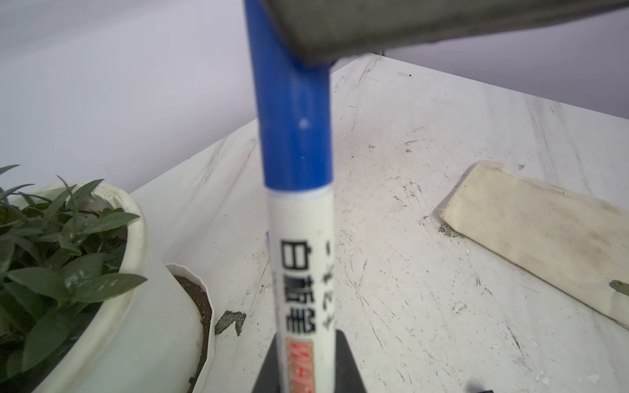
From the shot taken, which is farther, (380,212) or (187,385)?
(380,212)

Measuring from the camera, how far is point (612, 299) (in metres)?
0.235

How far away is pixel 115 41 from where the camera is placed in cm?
33.1

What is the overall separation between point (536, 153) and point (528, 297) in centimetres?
21.8

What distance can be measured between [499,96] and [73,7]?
628 millimetres

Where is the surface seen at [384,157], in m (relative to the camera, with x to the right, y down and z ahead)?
(0.104, -0.054, 0.395)

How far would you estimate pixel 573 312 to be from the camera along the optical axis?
23.7 centimetres

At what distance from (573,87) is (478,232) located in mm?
387

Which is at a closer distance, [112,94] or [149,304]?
[149,304]

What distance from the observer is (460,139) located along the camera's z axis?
404 mm

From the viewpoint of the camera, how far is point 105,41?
32.5 centimetres

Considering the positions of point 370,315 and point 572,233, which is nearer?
point 370,315

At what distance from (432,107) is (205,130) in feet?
1.327

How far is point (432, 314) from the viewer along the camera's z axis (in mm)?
247

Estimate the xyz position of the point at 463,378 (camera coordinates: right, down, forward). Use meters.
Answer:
(0.120, 0.138, 0.213)

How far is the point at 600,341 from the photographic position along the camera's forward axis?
221 millimetres

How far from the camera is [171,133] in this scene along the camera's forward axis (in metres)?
0.425

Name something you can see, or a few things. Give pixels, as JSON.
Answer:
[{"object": "marker pen", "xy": [303, 275]}]
